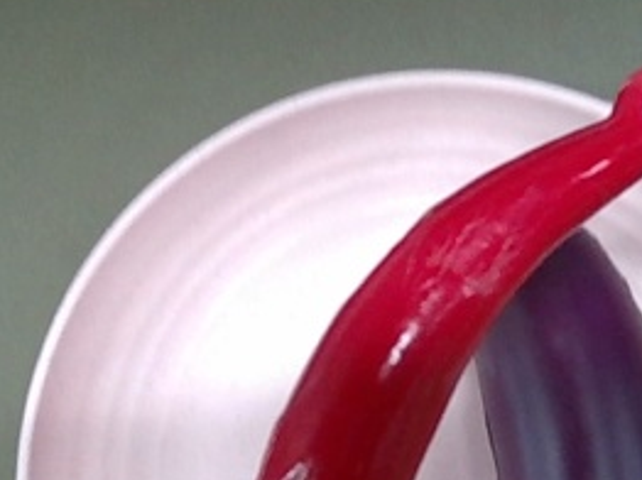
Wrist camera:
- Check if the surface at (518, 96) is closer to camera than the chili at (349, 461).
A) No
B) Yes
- A
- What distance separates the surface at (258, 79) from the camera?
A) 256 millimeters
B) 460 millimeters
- A
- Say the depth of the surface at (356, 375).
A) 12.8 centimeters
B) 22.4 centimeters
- A
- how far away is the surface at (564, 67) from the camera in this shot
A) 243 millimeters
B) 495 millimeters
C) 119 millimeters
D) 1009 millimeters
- A
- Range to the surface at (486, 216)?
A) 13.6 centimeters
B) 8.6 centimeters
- A
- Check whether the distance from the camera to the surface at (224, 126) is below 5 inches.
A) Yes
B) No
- B
